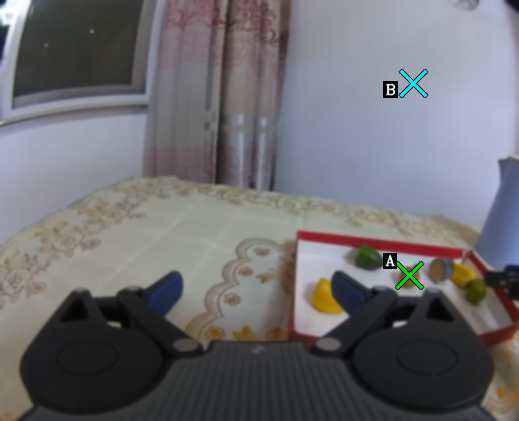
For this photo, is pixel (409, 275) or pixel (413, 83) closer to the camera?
pixel (409, 275)
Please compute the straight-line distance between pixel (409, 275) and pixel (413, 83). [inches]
about 38.8 inches
